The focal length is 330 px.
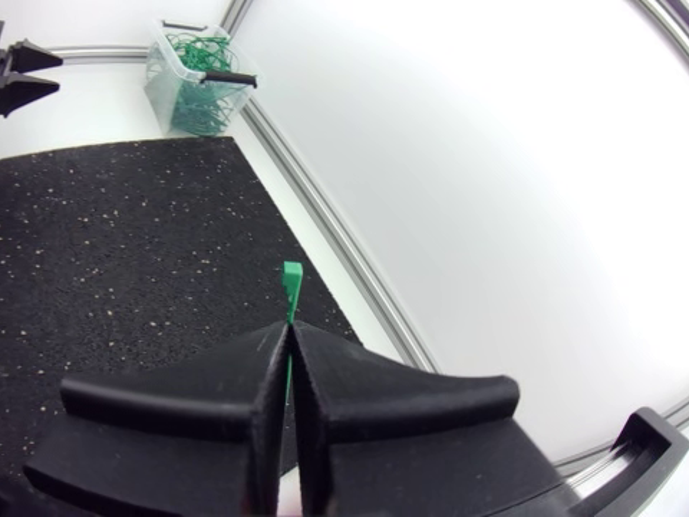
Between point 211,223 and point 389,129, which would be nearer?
point 211,223

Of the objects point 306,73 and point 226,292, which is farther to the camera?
point 306,73

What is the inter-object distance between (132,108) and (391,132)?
0.54 metres

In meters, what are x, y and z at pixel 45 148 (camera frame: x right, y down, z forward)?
(-0.502, -0.186, 0.356)

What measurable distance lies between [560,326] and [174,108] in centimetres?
77.7

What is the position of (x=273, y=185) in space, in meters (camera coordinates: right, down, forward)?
(-0.146, -0.151, 0.656)

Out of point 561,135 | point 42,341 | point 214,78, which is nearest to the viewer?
point 42,341

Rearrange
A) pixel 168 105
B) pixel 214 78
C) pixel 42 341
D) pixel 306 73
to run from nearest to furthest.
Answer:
pixel 42 341 < pixel 214 78 < pixel 168 105 < pixel 306 73

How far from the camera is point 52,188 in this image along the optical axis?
0.34m

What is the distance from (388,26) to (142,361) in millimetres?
675

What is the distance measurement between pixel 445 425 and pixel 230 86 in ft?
2.06

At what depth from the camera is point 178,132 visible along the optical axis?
0.55 m

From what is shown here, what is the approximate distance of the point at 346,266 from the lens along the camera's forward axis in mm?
652

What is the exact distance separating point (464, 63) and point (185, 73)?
0.46 metres

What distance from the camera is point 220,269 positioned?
1.528 feet

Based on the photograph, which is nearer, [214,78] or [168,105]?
[214,78]

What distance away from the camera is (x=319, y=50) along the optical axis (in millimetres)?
605

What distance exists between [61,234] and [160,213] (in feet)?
0.54

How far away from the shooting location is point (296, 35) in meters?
0.63

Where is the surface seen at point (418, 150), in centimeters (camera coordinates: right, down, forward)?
(13.5, -18.8, 54.7)

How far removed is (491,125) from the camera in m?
0.45

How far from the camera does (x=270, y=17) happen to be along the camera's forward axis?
658 millimetres

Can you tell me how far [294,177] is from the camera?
0.69m
